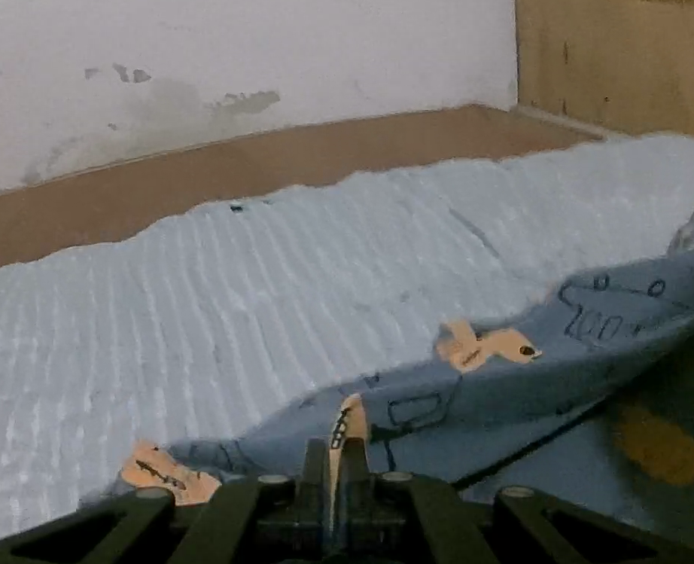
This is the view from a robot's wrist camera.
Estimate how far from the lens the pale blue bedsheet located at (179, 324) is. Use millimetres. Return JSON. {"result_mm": 413}
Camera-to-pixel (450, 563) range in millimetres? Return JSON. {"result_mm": 71}
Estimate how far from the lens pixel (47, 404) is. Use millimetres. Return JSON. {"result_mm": 334}
